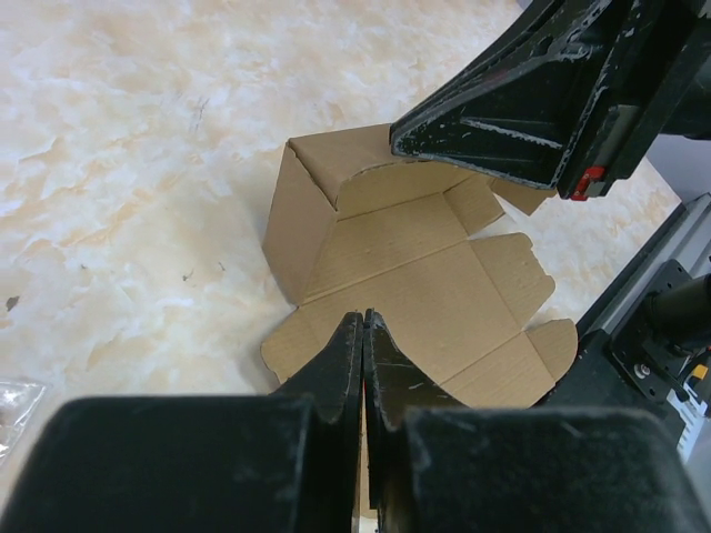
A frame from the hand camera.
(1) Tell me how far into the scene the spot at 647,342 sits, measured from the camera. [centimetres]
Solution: 40.8 centimetres
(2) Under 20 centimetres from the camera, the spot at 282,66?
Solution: No
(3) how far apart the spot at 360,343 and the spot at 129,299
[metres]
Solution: 0.188 metres
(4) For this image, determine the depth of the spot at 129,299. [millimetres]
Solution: 246 millimetres
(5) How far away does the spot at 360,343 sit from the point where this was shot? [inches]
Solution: 4.4 inches
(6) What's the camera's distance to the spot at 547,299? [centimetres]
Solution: 36.9 centimetres
